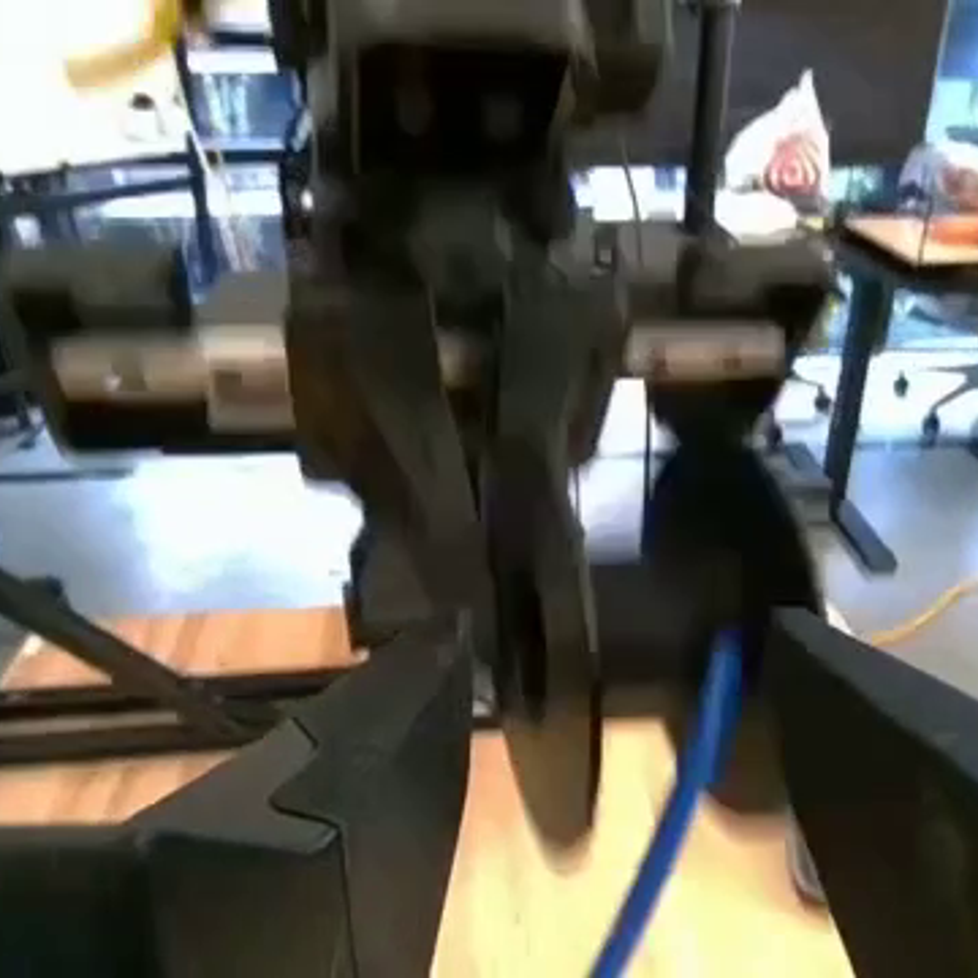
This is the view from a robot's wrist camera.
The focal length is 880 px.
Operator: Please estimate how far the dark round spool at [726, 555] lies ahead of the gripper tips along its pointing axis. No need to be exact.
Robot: The dark round spool at [726, 555] is 3 centimeters ahead.
